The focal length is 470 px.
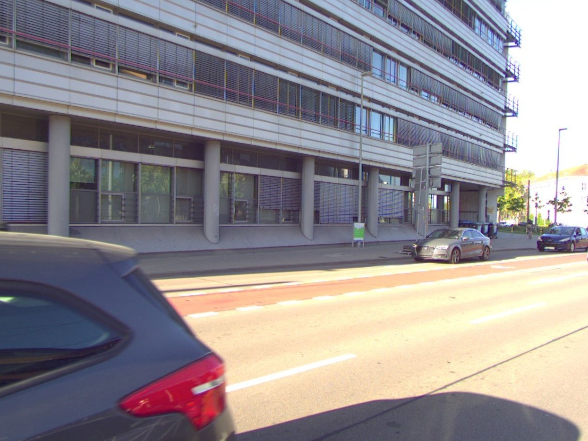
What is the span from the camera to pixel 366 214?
27644 mm

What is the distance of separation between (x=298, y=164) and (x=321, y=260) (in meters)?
7.08

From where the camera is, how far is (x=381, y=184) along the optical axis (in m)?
28.7

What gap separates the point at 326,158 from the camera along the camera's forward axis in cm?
2449

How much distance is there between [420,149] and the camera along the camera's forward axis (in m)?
25.0

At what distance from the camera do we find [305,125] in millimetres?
21469

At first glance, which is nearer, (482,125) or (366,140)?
(366,140)

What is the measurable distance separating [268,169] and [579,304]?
14.2m

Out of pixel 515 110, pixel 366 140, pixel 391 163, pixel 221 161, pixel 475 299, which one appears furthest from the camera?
pixel 515 110

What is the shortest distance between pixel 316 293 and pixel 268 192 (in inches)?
463

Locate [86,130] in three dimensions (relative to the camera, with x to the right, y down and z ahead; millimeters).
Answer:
(-6877, -2863, 15127)

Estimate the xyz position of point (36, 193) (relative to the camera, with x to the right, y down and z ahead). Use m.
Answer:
(-7.89, -0.80, 13.86)

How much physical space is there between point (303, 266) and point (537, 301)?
321 inches

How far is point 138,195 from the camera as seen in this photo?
1657cm

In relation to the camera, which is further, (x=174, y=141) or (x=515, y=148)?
(x=515, y=148)

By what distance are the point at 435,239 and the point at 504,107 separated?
31946 mm

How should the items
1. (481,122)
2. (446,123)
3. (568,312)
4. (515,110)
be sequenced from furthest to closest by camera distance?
1. (515,110)
2. (481,122)
3. (446,123)
4. (568,312)

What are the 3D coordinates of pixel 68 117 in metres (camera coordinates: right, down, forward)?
(-6.88, -3.03, 13.93)

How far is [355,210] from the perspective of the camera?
26820 mm

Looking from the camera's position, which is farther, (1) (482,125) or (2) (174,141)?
(1) (482,125)

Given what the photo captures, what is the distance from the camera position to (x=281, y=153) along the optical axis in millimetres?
22304

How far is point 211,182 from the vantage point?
18.2 meters

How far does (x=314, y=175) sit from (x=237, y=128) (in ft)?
20.2
